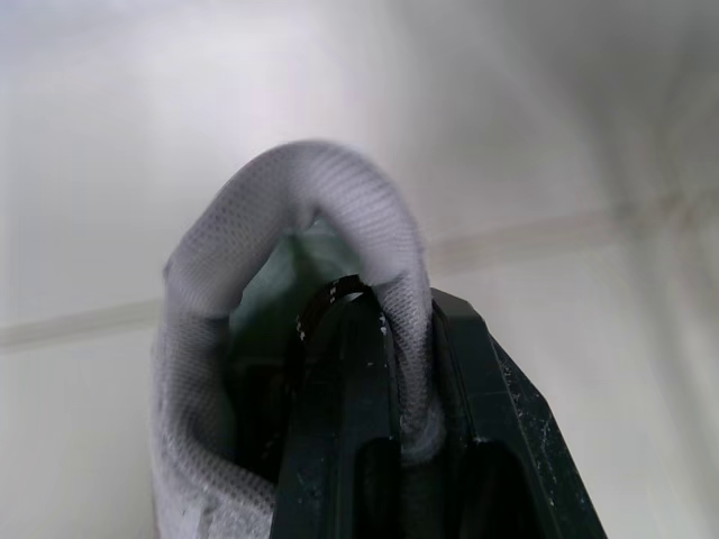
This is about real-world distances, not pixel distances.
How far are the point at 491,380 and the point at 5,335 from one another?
18.9 cm

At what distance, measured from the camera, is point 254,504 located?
0.062 meters

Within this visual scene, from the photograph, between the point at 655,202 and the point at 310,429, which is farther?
the point at 655,202

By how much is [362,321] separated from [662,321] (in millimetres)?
144

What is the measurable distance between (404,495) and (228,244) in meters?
0.047

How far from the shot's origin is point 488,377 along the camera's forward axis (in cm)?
6.5

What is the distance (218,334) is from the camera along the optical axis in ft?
0.241

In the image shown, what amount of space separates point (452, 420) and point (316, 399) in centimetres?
2.0

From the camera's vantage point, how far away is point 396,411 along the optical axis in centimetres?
6.1

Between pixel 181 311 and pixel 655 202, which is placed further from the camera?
pixel 655 202

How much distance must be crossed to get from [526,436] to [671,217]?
0.158 meters

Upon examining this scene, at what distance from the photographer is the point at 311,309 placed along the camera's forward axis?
0.088 metres

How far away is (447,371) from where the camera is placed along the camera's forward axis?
6.6 centimetres

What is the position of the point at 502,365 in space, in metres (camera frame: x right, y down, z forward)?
(0.021, 0.014, 0.067)

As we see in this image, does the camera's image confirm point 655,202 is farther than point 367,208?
Yes

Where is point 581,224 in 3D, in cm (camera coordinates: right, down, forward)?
(8.6, -1.8, 17.3)

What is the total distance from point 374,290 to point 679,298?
14.6 centimetres

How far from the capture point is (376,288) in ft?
0.249

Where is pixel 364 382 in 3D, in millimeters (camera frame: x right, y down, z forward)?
(0, 16, 63)

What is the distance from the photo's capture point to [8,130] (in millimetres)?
193

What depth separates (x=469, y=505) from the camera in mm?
61
